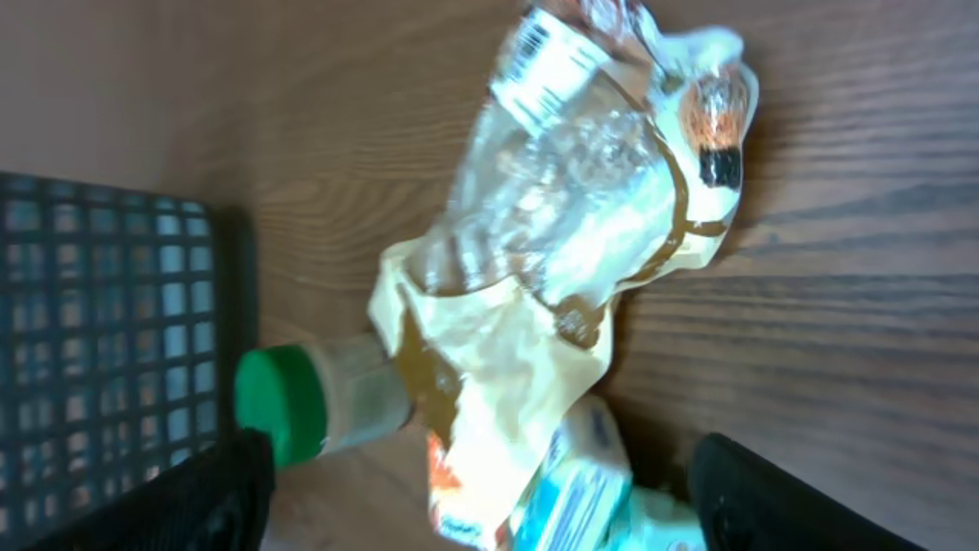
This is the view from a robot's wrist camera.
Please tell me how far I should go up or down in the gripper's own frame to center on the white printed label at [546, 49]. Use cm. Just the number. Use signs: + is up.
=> 7.0
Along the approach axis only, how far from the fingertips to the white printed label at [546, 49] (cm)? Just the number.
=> 14.4
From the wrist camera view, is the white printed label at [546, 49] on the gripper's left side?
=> No
